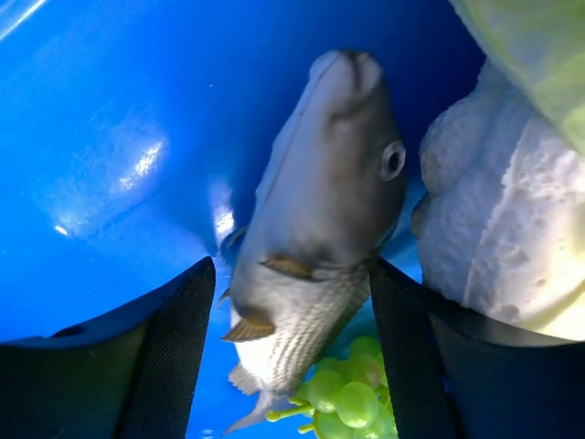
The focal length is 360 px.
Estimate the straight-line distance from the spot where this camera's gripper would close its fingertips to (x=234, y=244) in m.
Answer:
0.024

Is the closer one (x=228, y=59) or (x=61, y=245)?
(x=228, y=59)

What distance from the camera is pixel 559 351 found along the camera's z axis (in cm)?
4.3

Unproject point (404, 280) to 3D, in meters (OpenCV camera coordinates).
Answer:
(0.036, 0.020, 0.115)

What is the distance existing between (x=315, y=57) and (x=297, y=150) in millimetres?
35

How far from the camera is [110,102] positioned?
11.1 centimetres

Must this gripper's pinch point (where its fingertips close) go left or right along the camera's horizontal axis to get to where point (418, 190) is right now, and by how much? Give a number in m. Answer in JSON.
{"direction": "right", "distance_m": 0.051}

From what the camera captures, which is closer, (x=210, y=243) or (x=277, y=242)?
(x=277, y=242)

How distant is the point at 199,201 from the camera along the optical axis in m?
0.135

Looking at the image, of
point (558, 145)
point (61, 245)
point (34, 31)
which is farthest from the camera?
point (61, 245)

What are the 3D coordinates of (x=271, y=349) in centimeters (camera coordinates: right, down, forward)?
(-0.9, 5.1, 13.9)

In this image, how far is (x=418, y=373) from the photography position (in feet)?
0.299

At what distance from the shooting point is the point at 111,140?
11.8cm

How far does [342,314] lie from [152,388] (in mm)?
76

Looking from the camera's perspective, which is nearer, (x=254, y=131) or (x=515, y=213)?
(x=515, y=213)

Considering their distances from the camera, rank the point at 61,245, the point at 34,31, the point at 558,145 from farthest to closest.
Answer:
the point at 61,245, the point at 34,31, the point at 558,145

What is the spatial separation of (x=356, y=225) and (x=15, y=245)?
0.434 feet

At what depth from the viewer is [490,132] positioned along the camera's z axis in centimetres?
8.1

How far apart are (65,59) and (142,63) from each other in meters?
0.021

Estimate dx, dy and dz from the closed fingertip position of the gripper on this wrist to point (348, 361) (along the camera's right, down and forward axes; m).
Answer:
(0.029, 0.054, 0.028)

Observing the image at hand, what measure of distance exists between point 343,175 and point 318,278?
0.035m

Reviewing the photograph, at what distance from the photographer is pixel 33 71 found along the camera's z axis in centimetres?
10.4

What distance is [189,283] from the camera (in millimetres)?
115

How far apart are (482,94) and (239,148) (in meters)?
0.075

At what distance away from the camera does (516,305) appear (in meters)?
0.080

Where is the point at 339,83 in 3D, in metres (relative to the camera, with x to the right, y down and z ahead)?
(0.011, -0.033, 0.088)

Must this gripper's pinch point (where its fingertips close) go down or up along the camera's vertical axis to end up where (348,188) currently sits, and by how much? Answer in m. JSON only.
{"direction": "up", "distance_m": 0.026}
